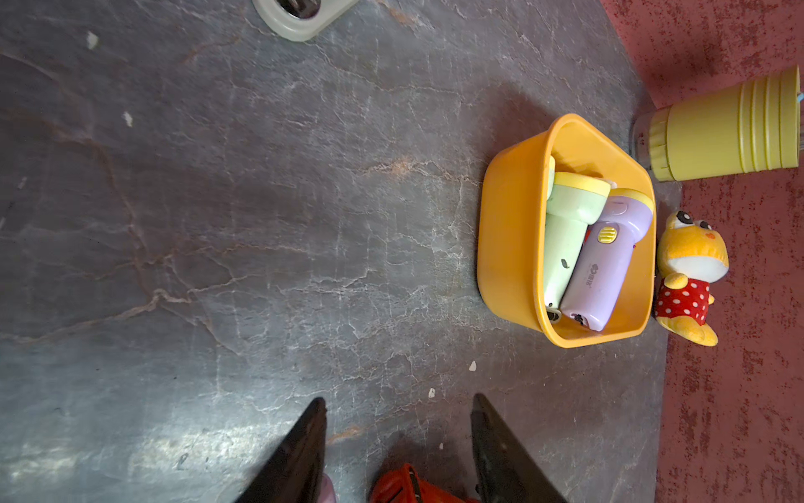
| the lilac flashlight at (621, 227) fingertip range | 26 centimeters. |
